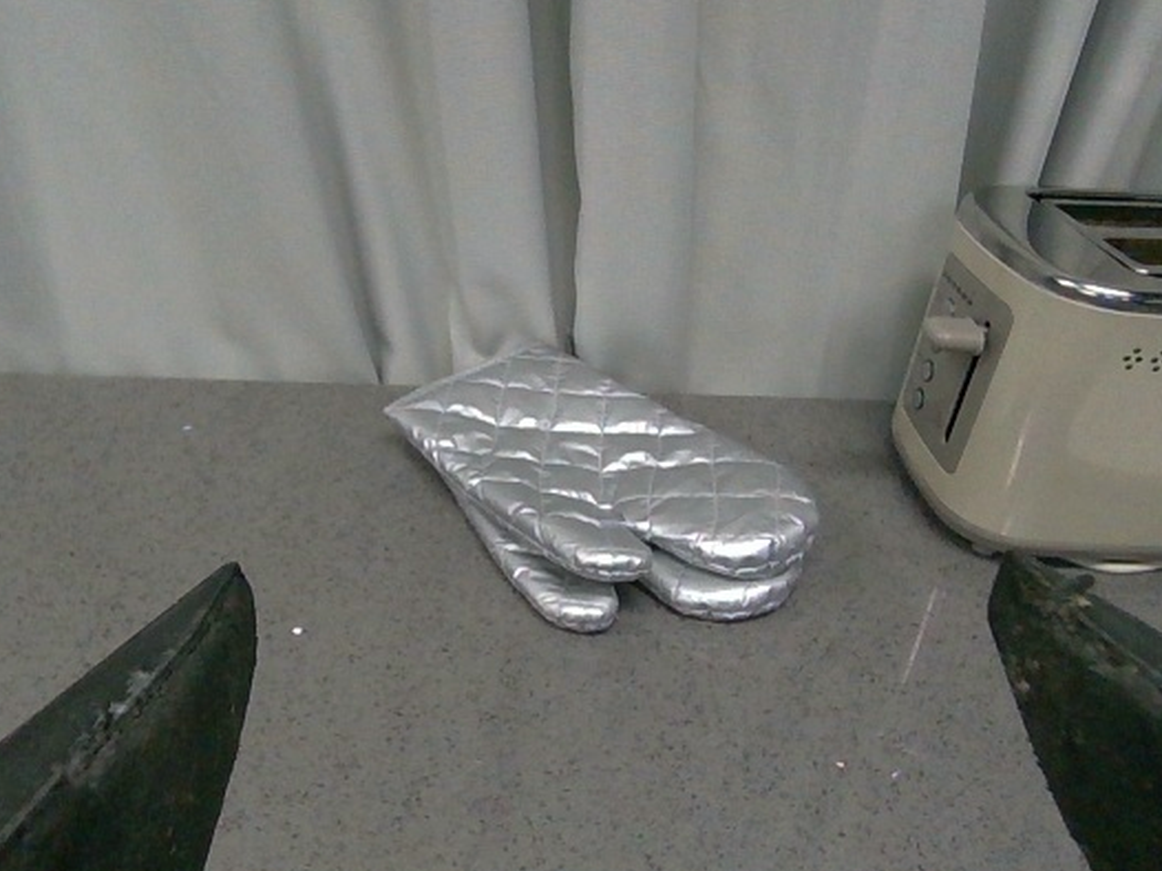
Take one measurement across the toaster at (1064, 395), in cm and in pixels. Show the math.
True size ≈ 22.3 cm
Opposite edges: (1064, 193), (1064, 555)
Apparent size = 555 - 193 = 362 px
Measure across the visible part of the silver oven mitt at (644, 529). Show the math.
True size ≈ 27.7 cm
Opposite edges: (399, 402), (781, 600)
Apparent size = √((781 - 399)² + (600 - 402)²) = 430 px
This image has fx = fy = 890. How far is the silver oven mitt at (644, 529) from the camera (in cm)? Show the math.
Depth = focal length · true size / apparent size = 890 · 27.7 / 430 = 57.3 cm
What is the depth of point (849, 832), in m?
0.38
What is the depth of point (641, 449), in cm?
56.2
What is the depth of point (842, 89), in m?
0.56
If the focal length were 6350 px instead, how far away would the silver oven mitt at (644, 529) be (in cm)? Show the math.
Depth = focal length · true size / apparent size = 6350 · 27.7 / 430 = 409.1 cm
